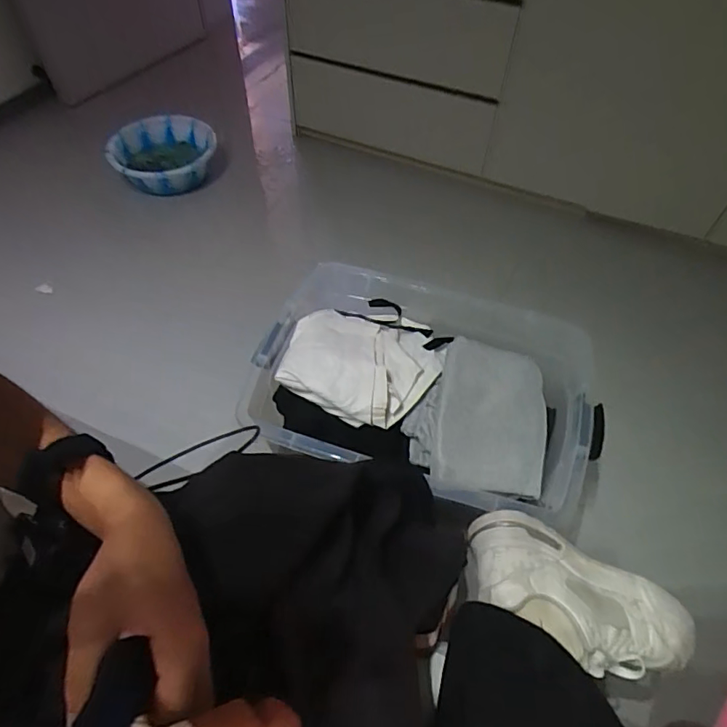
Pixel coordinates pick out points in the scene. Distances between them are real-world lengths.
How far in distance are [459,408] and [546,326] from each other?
0.253m

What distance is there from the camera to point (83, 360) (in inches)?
84.85

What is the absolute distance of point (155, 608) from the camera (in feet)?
0.945

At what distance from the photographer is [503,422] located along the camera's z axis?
0.911m

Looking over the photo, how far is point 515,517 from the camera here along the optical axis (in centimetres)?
56.2

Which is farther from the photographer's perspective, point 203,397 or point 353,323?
point 203,397

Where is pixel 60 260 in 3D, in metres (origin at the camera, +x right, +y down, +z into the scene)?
(-1.222, -0.415, 2.047)

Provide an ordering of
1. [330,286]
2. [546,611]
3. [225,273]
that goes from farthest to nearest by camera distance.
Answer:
[225,273], [330,286], [546,611]

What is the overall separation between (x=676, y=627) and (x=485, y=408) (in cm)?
44.0

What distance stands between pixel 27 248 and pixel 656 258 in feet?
7.757

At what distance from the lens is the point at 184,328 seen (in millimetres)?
2230

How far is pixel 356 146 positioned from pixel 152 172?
0.690m

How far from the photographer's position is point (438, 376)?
942 mm

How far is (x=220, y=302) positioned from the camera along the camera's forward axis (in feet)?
7.016

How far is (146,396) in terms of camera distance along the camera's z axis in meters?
2.146

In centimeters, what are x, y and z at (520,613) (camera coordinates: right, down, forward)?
(15.6, 24.8, 50.1)

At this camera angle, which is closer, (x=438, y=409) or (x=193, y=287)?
(x=438, y=409)

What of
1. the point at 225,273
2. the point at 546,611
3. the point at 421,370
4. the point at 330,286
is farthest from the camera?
the point at 225,273

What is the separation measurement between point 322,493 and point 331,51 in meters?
1.470

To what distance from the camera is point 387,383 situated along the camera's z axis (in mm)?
875

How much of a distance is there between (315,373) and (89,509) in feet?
1.764

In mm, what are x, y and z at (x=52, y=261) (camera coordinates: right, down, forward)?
(-1268, -417, 2069)

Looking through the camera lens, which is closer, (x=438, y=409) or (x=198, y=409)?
(x=438, y=409)
